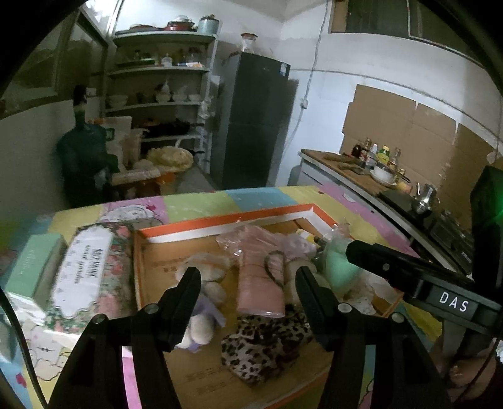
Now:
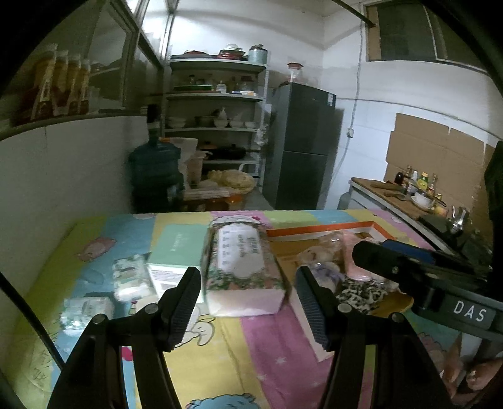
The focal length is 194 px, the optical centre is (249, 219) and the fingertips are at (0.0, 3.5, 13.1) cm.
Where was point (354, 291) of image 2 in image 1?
[249, 338]
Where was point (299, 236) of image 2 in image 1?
[195, 232]
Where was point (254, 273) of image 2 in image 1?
[80, 311]
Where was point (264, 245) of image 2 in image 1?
[110, 261]
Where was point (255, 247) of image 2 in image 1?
[97, 265]
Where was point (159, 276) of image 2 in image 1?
[15, 304]
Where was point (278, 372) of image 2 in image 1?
out of view
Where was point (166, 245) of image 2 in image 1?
[19, 266]
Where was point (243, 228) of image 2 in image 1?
[98, 234]
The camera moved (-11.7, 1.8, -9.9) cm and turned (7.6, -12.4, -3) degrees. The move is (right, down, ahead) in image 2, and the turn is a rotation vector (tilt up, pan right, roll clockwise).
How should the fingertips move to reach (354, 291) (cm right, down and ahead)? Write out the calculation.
Match in image 1: (249, 338)
Lens distortion: large, but it has little effect on this depth
Without the rotation = (249, 338) rotated by (-7.6, 12.4, 3) degrees = (286, 381)
Shift in y = 381 - 291 = 90 px
Pixels from centre = 381 - 219 = 162 px
Depth = (focal length * move down - pixels from centre * move ahead) / shift = (194 * 1.8 - 162 * (-9.9)) / 90 = (349.2 - (-1603.8)) / 90 = 1953 / 90 = 21.7 cm
Right of the camera: about 13.9 cm
Down from the camera: about 9.6 cm
From the fingertips = (right, down, depth) - fingertips = (13.9, 9.6, 21.7) - (0.0, 3.5, 13.1) = (13.9, 6.1, 8.6) cm
Would closing now pinch that exact spot? no
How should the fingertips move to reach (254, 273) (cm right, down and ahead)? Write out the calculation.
Match in image 1: (80, 311)
Lens distortion: too large to triangulate
Depth by eye: about 20.7 cm
Right of the camera = (x - centre x) * depth / focal length = (254 - 249) * 20.7 / 194 = 0.5 cm
Down from the camera = (y - centre y) * depth / focal length = (273 - 219) * 20.7 / 194 = 5.8 cm
From the fingertips = (right, down, depth) - fingertips = (0.5, 5.8, 20.7) - (0.0, 3.5, 13.1) = (0.5, 2.3, 7.6) cm
Would closing now pinch that exact spot? no
